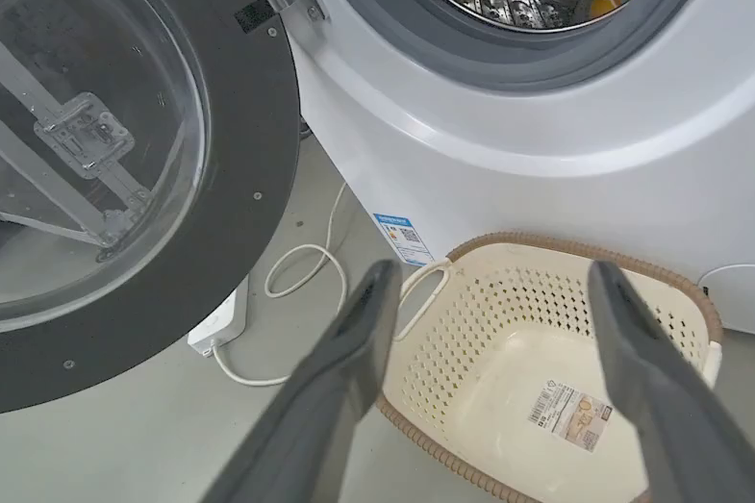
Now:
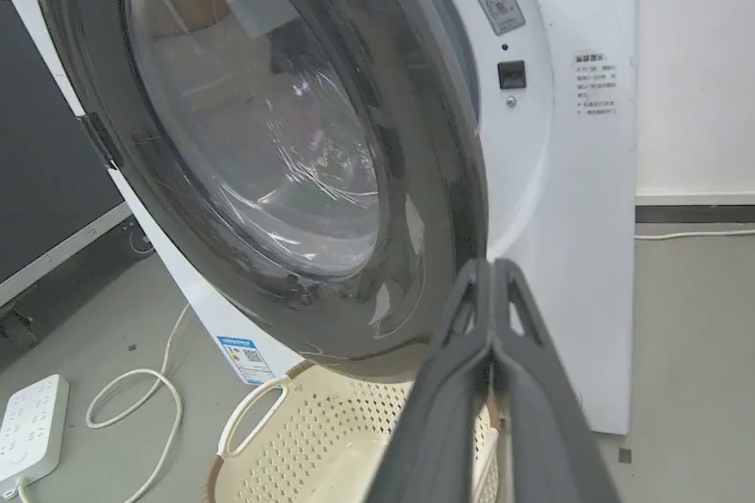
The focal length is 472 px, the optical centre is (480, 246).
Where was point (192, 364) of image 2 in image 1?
[353, 242]
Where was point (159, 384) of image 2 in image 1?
[325, 259]
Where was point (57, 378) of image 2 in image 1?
hidden
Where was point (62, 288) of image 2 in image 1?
hidden
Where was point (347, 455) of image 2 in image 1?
[512, 345]
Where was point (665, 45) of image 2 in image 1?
out of view
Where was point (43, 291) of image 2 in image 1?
hidden
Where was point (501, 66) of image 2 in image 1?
out of view
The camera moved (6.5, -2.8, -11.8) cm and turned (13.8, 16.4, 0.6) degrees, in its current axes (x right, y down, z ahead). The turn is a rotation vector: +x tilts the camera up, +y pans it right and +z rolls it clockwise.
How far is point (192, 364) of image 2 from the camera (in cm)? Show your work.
In image 1: (353, 242)
Lens distortion: small
Without the rotation = (353, 242) rotated by (-13.8, -16.4, -0.6) degrees = (184, 368)
Parallax in x = 184 − 192 = -8 px, too small to triangulate
Estimated depth ≈ 89.8 cm
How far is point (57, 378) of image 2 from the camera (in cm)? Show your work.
In image 1: hidden, so can't triangulate
Estimated depth ≈ 88.8 cm
